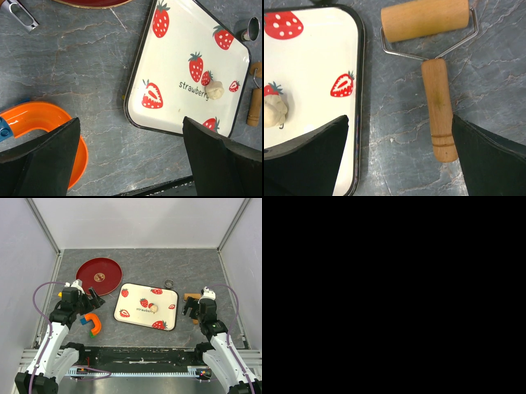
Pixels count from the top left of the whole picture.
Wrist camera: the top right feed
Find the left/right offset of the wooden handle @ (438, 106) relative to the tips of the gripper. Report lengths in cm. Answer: Estimate: 4.3 centimeters right.
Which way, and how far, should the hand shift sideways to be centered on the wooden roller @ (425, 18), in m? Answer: Approximately 0.027 meters right.
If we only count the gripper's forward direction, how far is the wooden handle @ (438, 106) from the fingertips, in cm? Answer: 3.4 centimeters or so.
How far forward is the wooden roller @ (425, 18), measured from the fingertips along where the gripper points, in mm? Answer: Around 106 millimeters forward.
